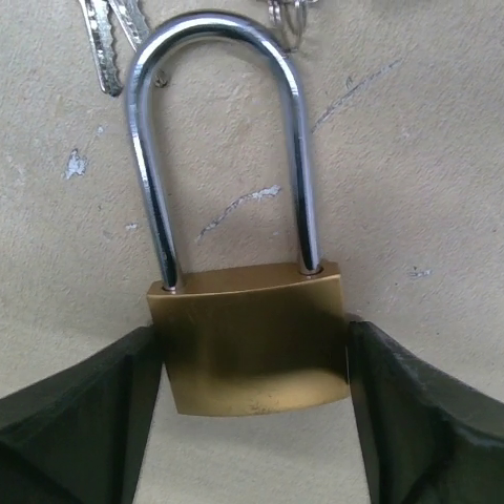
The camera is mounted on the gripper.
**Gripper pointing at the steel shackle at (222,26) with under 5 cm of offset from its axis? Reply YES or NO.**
NO

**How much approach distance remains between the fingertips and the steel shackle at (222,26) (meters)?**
0.035 m

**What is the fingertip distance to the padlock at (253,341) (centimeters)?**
1.3 cm

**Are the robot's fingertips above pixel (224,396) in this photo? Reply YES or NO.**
YES

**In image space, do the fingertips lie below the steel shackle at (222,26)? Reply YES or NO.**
YES

